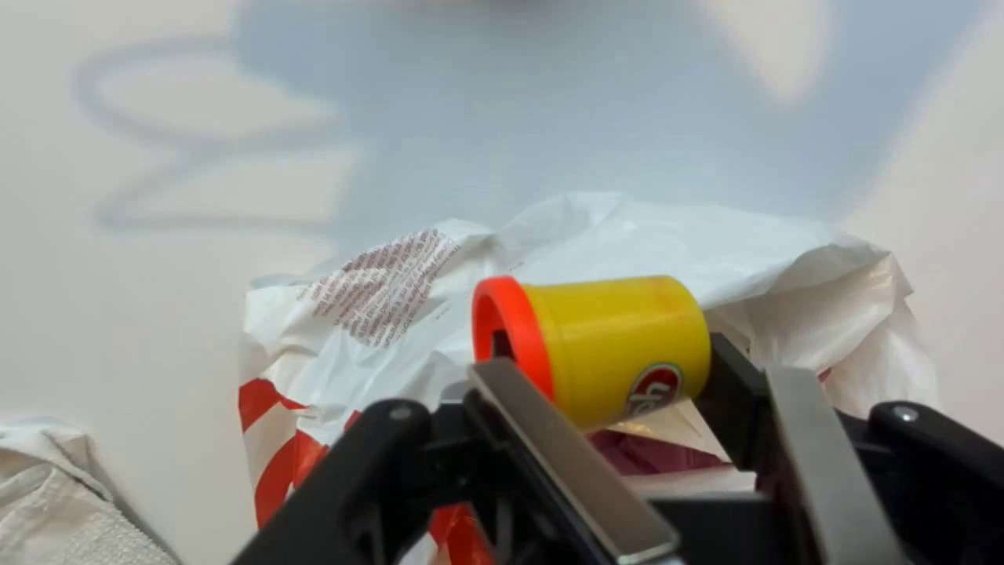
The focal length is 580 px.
### Before I do anything, I need to know how wide the yellow cylindrical plastic tub is. Report lengths in millimetres.
38 mm.

### What's the as-the-crow-flies distance from the white plastic bag at pixel column 357, row 328 to the yellow cylindrical plastic tub at pixel column 608, row 342 in millimetres?
201 mm.

### Actual length of the yellow cylindrical plastic tub, please. Report lengths in millimetres.
71 mm.

### How much distance separates the camera from the yellow cylindrical plastic tub in millimetres?
145 mm.

